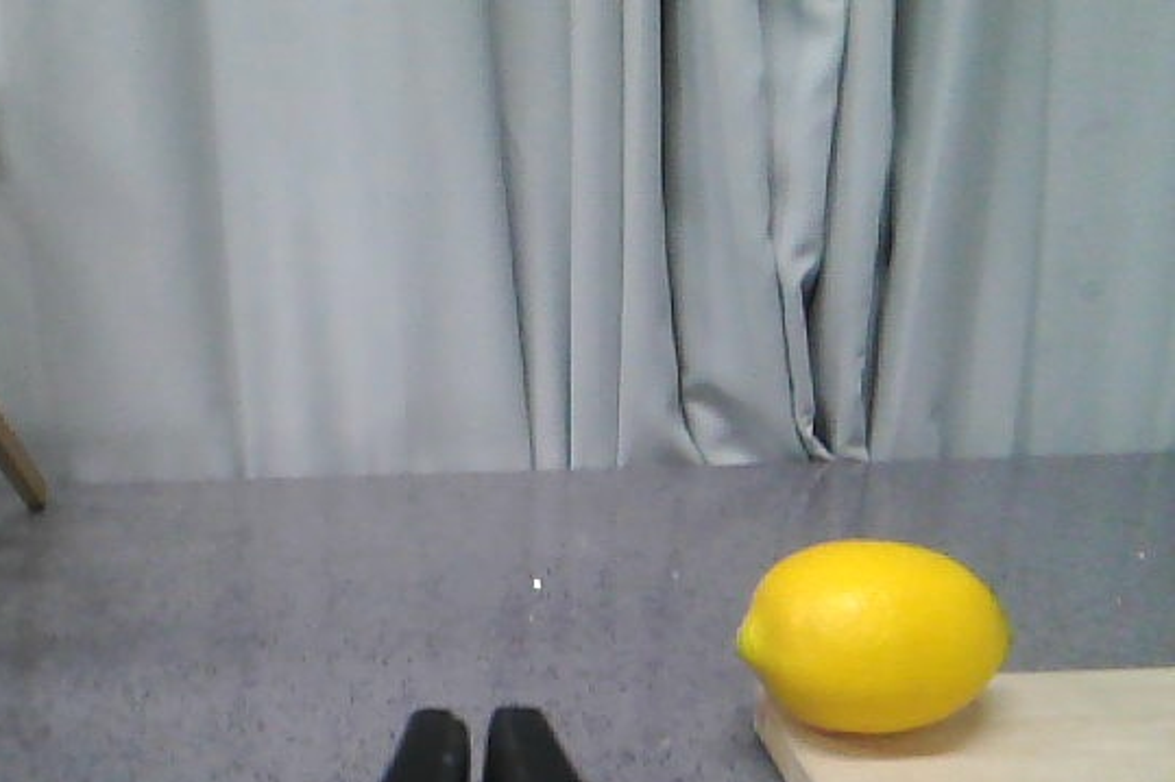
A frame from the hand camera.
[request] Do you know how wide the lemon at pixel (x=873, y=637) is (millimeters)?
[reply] 87 mm or so.
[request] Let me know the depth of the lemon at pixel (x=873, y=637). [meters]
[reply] Around 0.337 m.
